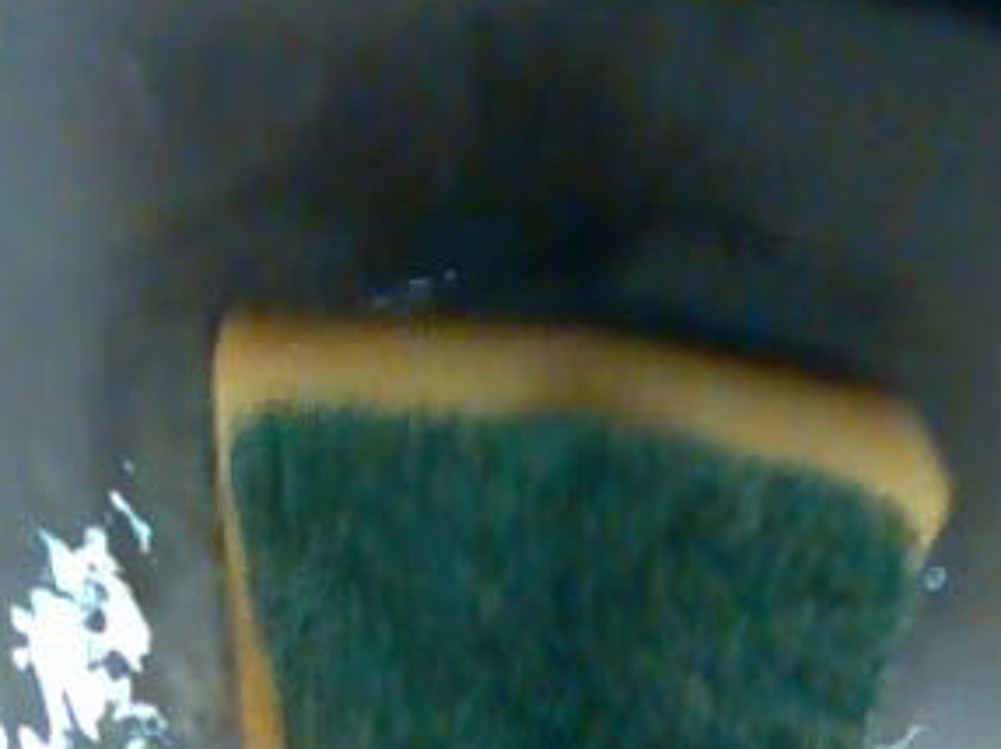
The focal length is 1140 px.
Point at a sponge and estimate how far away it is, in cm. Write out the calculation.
Position in the image: (579, 533)
Opposite edges: (238, 679), (868, 702)
Apparent size = √((868 - 238)² + (702 - 679)²) = 630 px
Actual size ≈ 4.6 cm
Distance from the camera = focal length × actual size / apparent size = 1140 × 4.6 / 630 = 8.3 cm
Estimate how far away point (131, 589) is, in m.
0.10
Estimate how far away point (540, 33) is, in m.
0.09
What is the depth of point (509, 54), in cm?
9.3
